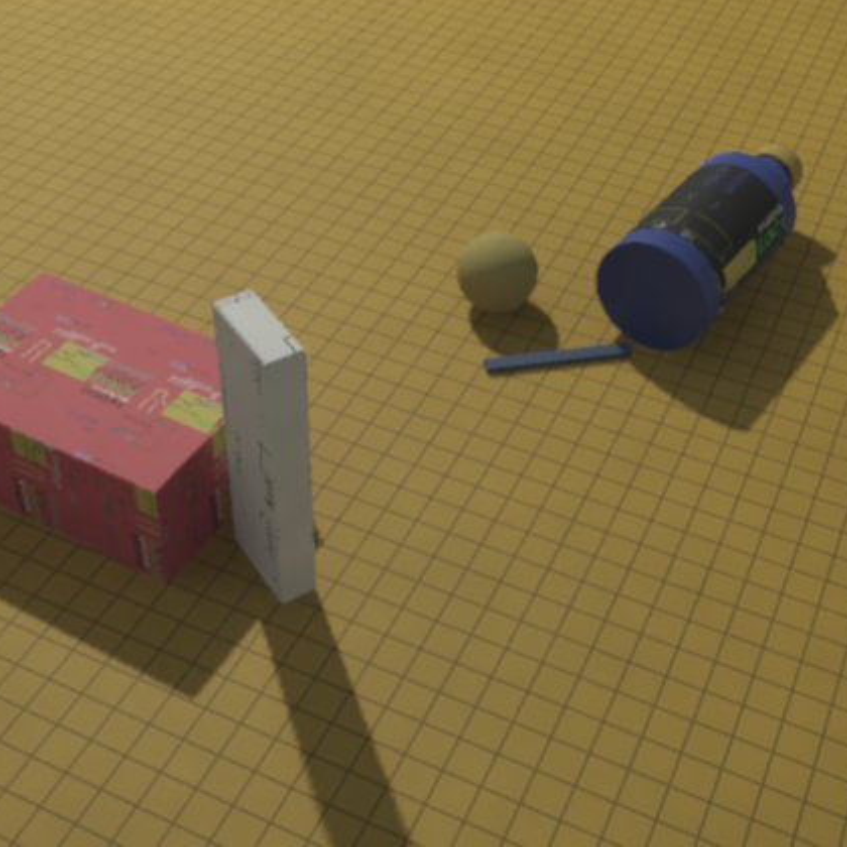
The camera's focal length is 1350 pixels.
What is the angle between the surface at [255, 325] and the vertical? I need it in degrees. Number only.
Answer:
90
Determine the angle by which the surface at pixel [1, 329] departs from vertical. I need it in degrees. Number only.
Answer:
90
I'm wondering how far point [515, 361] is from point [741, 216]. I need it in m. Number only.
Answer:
0.14
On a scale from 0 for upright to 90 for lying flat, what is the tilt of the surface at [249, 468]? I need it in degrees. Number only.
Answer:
0
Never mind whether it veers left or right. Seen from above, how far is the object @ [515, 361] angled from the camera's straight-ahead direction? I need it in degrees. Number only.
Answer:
77
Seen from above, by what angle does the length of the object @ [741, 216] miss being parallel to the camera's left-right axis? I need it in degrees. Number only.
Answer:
54
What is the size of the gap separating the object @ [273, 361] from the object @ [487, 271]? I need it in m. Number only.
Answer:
0.17
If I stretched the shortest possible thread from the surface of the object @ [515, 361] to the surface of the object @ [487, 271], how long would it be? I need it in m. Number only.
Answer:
0.03
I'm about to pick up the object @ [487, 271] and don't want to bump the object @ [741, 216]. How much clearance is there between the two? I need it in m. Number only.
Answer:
0.03
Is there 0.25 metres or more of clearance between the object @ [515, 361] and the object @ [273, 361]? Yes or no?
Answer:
no
